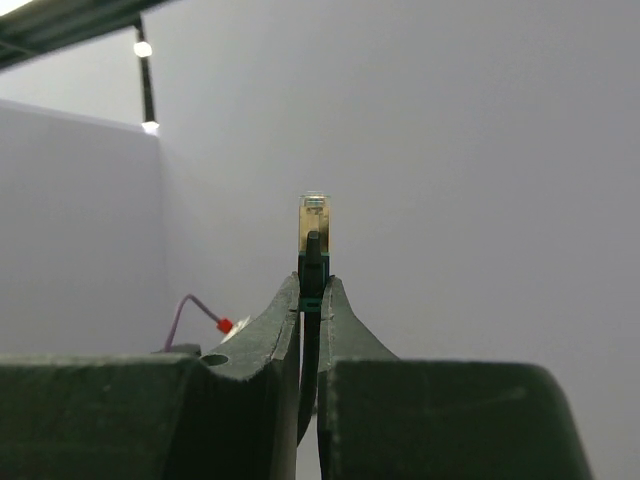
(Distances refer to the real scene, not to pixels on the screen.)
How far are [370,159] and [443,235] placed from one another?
0.199 meters

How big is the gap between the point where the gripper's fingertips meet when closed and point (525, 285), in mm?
610

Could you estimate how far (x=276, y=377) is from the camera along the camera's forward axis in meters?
0.065

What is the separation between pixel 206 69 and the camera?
3.000 feet

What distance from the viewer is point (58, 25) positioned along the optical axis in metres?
2.562

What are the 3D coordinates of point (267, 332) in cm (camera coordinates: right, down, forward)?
(-1.4, 2.2, 9.1)

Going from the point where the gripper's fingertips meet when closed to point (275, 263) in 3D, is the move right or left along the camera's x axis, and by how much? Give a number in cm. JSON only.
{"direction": "left", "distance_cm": 11.2}

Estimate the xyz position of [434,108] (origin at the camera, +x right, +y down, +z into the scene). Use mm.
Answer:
(188, -228, 690)

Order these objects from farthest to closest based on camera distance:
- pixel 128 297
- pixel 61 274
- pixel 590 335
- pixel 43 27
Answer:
1. pixel 43 27
2. pixel 128 297
3. pixel 61 274
4. pixel 590 335

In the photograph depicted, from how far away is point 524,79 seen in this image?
0.624 m

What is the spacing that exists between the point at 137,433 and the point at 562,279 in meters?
0.718

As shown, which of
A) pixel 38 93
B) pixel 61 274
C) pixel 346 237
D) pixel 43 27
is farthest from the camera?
pixel 43 27

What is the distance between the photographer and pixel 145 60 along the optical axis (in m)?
1.001

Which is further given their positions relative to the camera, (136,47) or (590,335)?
(136,47)

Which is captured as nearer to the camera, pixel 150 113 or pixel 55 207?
pixel 55 207

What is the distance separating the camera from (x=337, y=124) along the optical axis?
0.778 m

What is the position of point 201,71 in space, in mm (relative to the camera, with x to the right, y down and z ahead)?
(-298, -393, 924)

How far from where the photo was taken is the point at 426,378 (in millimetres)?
33

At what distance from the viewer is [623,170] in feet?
1.896

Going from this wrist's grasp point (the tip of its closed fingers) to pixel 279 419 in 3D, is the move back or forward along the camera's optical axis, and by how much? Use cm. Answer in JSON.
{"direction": "back", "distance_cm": 8.1}

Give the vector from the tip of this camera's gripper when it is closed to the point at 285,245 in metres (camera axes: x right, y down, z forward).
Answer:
(-0.088, -0.002, 0.723)

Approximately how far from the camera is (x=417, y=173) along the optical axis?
0.716 meters

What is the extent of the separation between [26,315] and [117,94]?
23.98 inches

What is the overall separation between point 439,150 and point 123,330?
34.23 inches

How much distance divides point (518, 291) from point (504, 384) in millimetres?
704

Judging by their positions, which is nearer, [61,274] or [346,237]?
[346,237]

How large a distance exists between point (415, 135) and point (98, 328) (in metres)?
0.844
